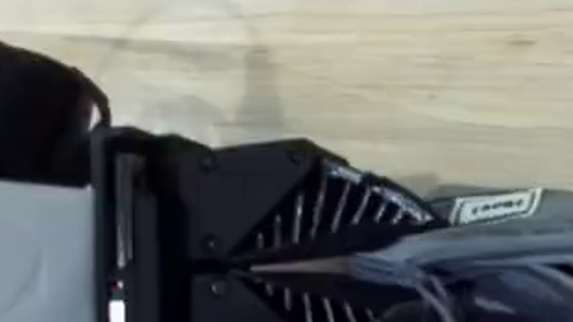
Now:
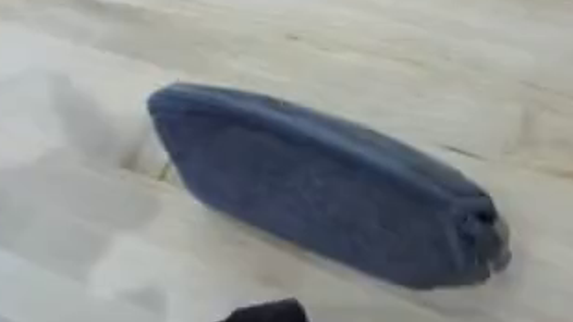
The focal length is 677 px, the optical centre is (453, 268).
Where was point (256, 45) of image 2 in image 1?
[461, 72]
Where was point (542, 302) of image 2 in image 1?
out of view
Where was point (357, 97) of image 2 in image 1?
out of view
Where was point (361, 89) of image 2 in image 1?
out of view
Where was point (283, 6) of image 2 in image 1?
out of view
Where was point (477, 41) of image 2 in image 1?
out of view
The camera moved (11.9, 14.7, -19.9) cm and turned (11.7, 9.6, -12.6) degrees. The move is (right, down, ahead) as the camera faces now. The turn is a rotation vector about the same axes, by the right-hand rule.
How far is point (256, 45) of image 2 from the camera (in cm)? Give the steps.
Match in image 1: (461, 72)
Lens distortion: small
Corrected for the turn = (461, 72) rotated by (-11.7, -9.6, 12.6) degrees = (376, 208)
Parallax in y = 208 − 45 = 163 px
Pixels from centre = 208 − 268 = -60 px
Depth = (focal length × move down − pixels from centre × move ahead) ÷ parallax = (677 × 14.7 − (-60) × (-19.9)) ÷ 163 = (9951.9 − 1194) ÷ 163 = 8757.9 ÷ 163 = 53.7 cm
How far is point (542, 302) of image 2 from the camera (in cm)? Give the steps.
Match in image 1: out of view, so can't triangulate
Estimated depth ≈ 42.7 cm
